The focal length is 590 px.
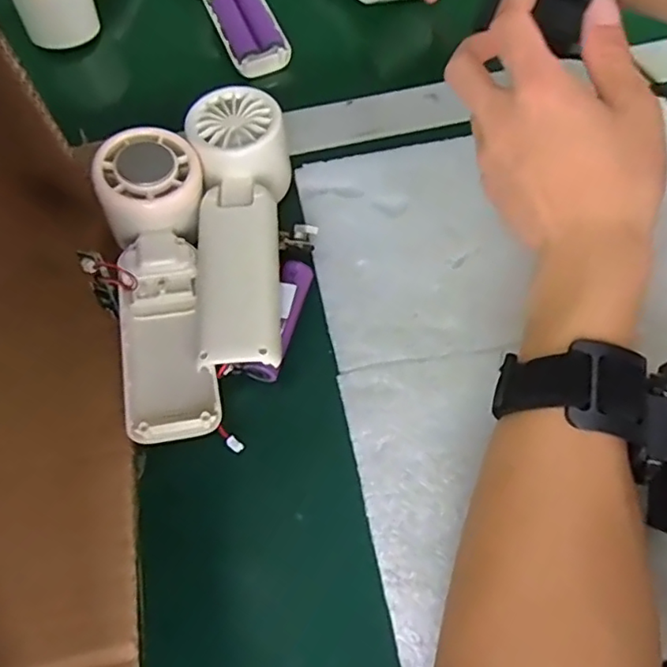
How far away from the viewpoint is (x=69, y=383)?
305 millimetres

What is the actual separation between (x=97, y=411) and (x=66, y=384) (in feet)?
0.08

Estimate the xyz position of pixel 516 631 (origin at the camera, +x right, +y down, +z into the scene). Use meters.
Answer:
(0.060, 0.098, 0.203)

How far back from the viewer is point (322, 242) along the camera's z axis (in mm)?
332

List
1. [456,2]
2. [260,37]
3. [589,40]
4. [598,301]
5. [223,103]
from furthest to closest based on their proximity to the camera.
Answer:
[456,2]
[260,37]
[223,103]
[589,40]
[598,301]

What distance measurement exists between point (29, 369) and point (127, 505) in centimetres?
9.7

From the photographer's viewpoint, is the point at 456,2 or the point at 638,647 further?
the point at 456,2

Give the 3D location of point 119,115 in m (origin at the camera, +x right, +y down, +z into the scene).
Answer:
(-0.186, -0.190, 0.497)

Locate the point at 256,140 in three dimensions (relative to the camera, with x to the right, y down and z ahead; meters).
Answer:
(-0.042, -0.107, 0.317)

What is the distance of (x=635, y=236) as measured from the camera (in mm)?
242

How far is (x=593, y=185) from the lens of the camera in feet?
0.80

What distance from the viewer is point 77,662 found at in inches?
9.67

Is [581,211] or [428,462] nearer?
[581,211]

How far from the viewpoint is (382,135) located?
1.265ft

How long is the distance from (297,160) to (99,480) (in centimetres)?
21.5

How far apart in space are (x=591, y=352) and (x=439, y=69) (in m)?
0.37

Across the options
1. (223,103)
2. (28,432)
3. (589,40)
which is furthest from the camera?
(223,103)

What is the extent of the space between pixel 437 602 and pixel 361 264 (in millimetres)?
169

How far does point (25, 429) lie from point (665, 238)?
13.90 inches

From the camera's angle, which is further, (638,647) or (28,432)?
(28,432)

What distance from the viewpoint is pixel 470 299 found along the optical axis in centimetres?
31.1

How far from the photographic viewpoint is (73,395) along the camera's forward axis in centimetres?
30.2

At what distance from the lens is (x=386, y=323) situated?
30.7 centimetres
